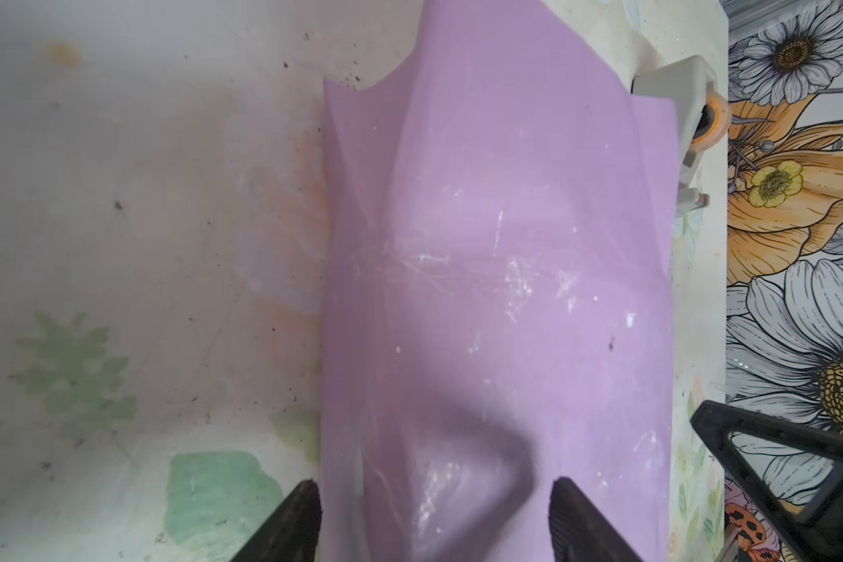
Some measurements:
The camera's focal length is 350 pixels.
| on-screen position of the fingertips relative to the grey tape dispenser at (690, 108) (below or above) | Below. |
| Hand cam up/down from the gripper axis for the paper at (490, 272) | Up. |
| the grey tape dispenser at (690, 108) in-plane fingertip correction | Right 21 cm / up 9 cm. |
